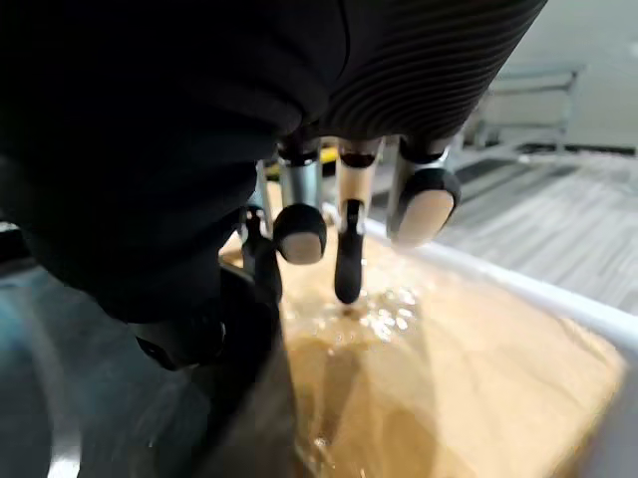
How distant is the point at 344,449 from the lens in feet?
0.343

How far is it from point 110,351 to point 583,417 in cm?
18.6

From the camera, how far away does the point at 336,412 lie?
0.111 meters

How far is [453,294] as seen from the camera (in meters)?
0.156

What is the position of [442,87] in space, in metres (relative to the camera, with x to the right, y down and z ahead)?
(0.031, -0.040, 0.072)

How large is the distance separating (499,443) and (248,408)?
0.083 m

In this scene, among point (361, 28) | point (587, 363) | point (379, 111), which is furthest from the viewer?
point (587, 363)

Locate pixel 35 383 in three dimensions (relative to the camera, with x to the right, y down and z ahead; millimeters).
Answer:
(-118, 56, 125)

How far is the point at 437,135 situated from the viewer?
90 mm

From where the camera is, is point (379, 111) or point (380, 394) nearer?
point (379, 111)

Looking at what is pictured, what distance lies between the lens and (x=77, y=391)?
0.398ft

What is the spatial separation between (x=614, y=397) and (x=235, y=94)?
14.4cm

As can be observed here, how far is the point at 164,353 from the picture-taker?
0.077 metres

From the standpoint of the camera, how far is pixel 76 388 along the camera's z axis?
12.2 centimetres

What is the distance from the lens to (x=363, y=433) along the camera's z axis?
0.361ft

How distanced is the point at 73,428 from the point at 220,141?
132mm

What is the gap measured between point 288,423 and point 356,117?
0.101 meters

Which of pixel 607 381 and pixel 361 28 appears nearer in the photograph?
pixel 361 28

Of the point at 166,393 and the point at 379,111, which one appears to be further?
the point at 166,393

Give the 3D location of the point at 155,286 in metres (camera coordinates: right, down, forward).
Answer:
(-0.032, 0.007, 0.060)

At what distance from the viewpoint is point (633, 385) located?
98mm

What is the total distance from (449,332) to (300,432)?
0.281 ft

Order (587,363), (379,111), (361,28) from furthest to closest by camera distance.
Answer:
1. (587,363)
2. (379,111)
3. (361,28)
